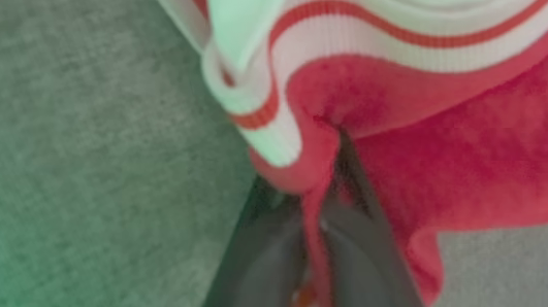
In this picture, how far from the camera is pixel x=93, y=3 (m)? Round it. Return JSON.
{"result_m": 0.08}
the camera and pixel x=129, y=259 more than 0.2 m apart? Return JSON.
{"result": false}
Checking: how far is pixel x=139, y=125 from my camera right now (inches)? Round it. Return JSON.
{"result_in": 4}
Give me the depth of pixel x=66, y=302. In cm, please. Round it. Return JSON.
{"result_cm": 9}
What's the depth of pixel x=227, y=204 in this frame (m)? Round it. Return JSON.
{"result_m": 0.10}
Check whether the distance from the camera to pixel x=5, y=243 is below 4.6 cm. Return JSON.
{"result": false}
